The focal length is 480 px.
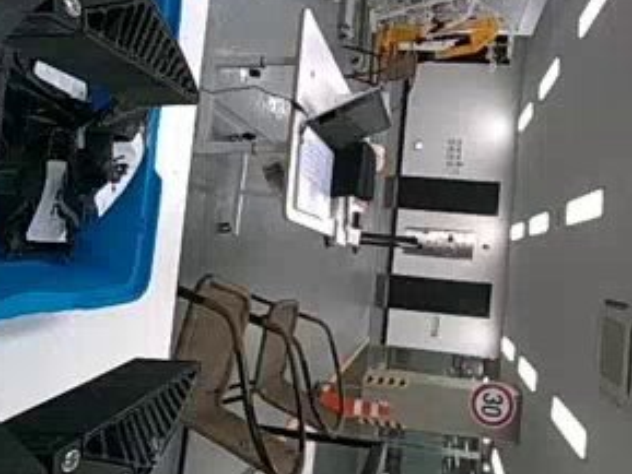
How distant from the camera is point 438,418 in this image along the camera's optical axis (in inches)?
300.81

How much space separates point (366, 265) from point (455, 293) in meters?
2.08

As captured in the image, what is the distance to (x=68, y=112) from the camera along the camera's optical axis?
0.40 m

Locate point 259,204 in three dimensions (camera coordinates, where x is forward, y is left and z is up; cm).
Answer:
(315.5, 35.9, 21.4)

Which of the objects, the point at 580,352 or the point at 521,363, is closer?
the point at 580,352

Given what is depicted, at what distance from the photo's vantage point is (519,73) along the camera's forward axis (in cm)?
771.4

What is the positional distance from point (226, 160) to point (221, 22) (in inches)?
26.53

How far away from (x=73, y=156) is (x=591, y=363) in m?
5.12

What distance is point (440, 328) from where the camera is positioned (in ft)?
29.82

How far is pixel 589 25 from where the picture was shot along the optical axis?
5267mm

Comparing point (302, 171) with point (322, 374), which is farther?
point (322, 374)

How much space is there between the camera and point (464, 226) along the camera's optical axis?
847.7 cm

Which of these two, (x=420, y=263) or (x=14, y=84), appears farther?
(x=420, y=263)

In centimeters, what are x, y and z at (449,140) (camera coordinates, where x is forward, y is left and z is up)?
(815.6, -236.2, 170.1)

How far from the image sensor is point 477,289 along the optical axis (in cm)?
872.7

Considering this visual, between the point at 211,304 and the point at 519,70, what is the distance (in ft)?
26.25

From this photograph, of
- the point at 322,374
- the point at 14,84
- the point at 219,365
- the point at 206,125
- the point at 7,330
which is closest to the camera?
the point at 14,84

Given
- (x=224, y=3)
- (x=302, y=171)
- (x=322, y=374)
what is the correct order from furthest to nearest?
(x=322, y=374)
(x=224, y=3)
(x=302, y=171)

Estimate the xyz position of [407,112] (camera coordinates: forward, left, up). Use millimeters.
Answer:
(8279, -1641, 2217)

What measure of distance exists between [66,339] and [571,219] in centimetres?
597.1

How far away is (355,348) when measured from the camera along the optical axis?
7.62m

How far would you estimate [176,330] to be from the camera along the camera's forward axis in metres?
2.22

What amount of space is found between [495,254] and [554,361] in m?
3.09
